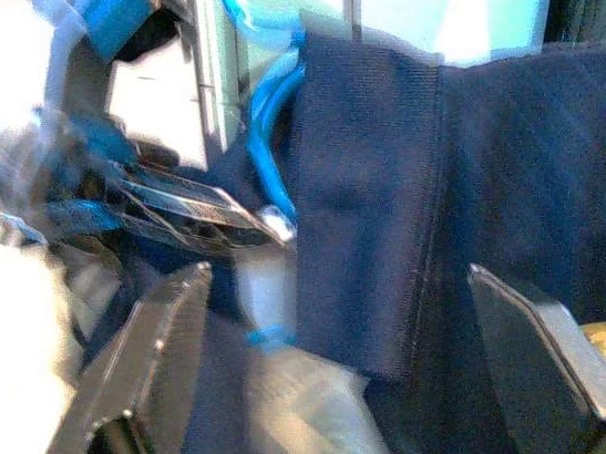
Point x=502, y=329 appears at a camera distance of 10 centimeters.
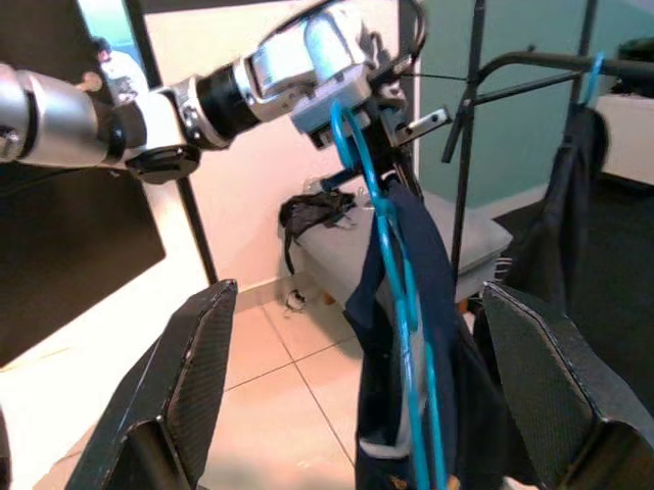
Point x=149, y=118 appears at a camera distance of 34 centimeters.
